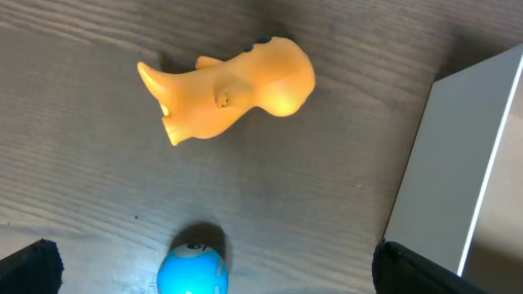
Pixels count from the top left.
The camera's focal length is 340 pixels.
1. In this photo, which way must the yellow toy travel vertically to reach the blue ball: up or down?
down
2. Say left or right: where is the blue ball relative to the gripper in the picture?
left
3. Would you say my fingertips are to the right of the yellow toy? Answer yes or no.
no
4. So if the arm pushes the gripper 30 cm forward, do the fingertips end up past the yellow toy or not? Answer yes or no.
yes
